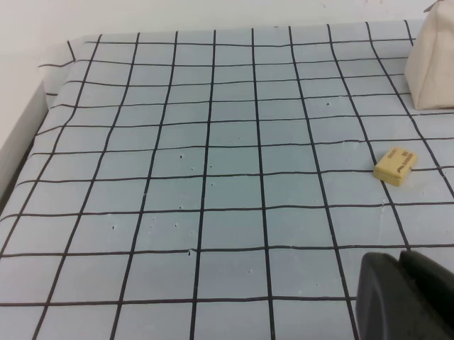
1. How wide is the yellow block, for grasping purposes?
About 25 mm.
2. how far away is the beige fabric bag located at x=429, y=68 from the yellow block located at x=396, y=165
About 115 mm.
